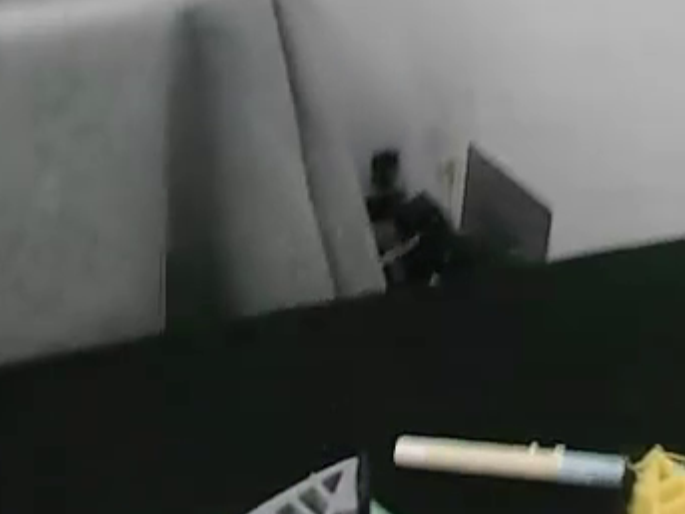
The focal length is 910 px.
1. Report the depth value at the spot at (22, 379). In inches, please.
19.1 inches
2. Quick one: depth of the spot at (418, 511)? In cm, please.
40.8 centimetres
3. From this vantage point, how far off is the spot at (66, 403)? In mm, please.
470 millimetres
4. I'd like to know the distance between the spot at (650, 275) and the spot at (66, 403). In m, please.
0.337 metres
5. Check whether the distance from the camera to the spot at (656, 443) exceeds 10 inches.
yes
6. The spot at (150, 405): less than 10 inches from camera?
no
